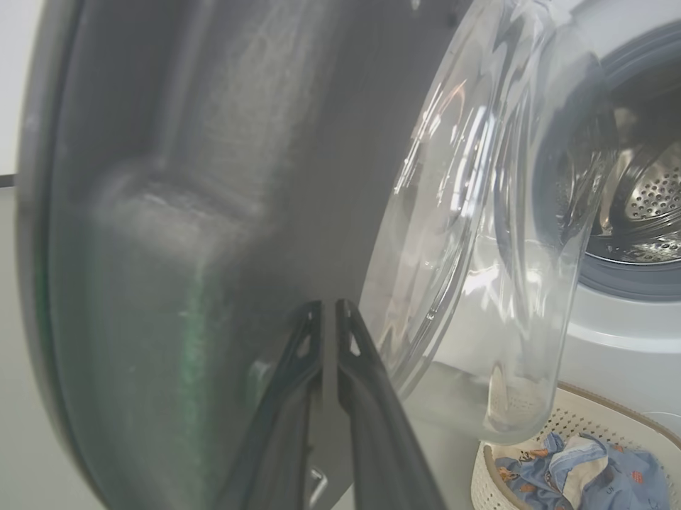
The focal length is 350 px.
What margin of depth does pixel (631,191) have over pixel (648,492)? Estimated 9.4in.
Depth to pixel (671,300), please. 18.5in.
Could you check which is nearer to the camera, pixel (674,120) or pixel (656,327)? It looks like pixel (656,327) is nearer.
If you measured straight from pixel (671,300) to pixel (656,327) with a ruler, what would you get? Looks like 2.0in.
